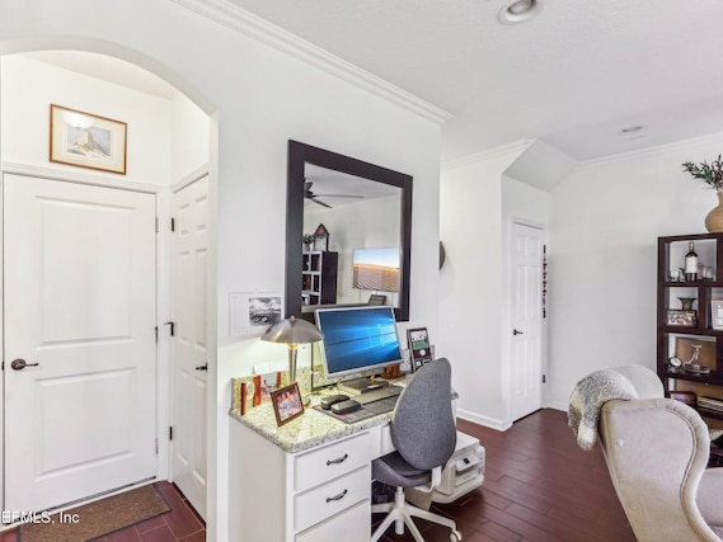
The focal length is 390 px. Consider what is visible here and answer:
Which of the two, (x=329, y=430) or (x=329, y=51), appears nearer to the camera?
(x=329, y=430)

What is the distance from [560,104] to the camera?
9.28 feet

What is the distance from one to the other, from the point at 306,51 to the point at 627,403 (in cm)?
222

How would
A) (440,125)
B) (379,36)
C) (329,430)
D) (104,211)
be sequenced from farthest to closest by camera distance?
(440,125) > (104,211) > (379,36) > (329,430)

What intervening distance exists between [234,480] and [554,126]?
3388 millimetres

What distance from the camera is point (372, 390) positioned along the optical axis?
214 centimetres

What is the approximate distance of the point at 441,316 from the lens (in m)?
4.23

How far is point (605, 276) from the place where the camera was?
4059 mm

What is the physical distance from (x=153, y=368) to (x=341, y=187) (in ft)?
5.74

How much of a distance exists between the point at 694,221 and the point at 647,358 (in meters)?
1.32

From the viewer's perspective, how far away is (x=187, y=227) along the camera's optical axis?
240 centimetres

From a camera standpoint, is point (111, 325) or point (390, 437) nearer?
point (390, 437)

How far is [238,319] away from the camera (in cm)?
180

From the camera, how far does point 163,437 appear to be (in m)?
2.58

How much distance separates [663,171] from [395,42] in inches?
125

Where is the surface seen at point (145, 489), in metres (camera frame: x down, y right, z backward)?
(1.42, -1.41, -2.46)

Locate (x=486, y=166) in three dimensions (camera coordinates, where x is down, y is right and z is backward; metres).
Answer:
(-1.02, 1.21, -3.85)

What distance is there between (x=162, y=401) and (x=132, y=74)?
210 cm

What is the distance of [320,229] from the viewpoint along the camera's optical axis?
214 centimetres

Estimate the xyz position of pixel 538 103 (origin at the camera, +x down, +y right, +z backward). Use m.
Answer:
(-1.19, 1.25, -2.80)

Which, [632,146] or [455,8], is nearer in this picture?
[455,8]

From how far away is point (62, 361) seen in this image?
2.22 m

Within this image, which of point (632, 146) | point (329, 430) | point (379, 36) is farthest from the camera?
point (632, 146)
